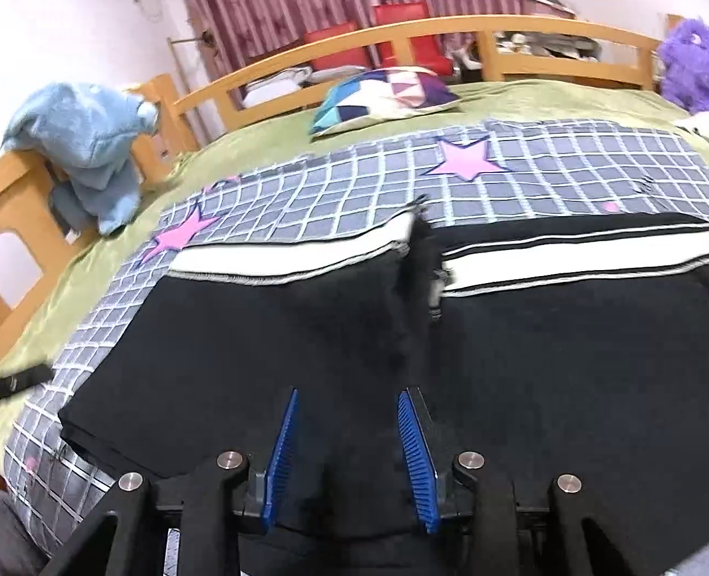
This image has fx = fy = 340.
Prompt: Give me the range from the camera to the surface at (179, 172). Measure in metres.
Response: The surface at (179, 172) sits about 0.995 metres away.

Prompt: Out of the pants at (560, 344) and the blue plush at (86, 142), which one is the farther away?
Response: The blue plush is further.

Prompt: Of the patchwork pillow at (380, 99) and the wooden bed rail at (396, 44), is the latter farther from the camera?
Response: Yes

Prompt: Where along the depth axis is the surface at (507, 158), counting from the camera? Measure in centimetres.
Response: About 40.9 centimetres.

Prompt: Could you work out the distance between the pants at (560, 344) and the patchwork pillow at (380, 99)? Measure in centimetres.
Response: It comes to 71.0 centimetres.

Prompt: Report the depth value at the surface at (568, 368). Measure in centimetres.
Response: 15.7 centimetres, roughly.

